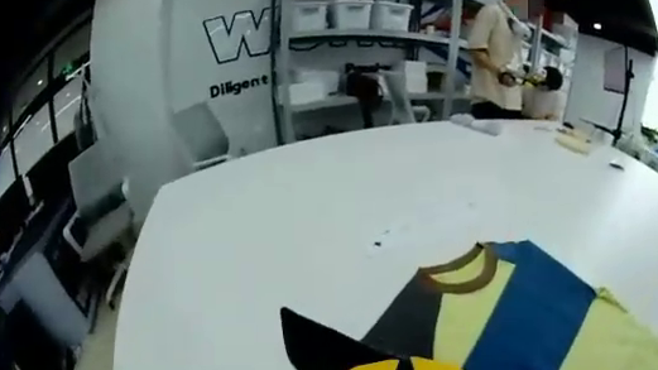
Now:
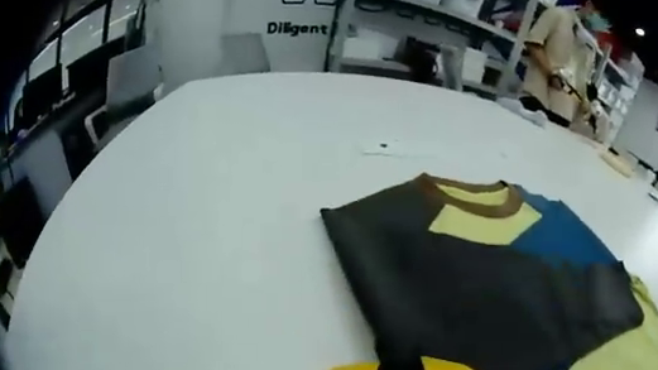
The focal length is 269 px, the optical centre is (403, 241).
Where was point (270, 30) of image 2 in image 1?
[214, 94]
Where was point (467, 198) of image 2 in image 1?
[456, 279]
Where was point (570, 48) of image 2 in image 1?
[510, 43]
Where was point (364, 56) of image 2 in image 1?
[310, 98]
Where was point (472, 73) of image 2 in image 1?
[417, 85]
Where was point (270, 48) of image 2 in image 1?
[219, 113]
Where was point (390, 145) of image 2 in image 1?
[384, 242]
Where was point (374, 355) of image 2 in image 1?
out of view
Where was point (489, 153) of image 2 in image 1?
[460, 208]
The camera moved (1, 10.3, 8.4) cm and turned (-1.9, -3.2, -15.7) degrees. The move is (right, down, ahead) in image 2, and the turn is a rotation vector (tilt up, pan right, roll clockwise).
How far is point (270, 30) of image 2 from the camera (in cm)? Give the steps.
Same point in image 1: (214, 94)
Lens distortion: too large to triangulate
Depth ≈ 150.6 cm
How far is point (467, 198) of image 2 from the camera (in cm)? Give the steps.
Same point in image 1: (456, 279)
Lens distortion: small
Corrected for the turn = (456, 279) rotated by (1.9, 3.2, 15.7) degrees = (460, 285)
Parallax in y = 285 − 198 = 87 px
Pixels from centre = 285 − 241 = 44 px
Depth = (focal length × move down − pixels from centre × move ahead) ÷ parallax = (269 × 10.3 − 44 × 8.4) ÷ 87 = (2770.7 − 369.6) ÷ 87 = 2401.1 ÷ 87 = 27.6 cm
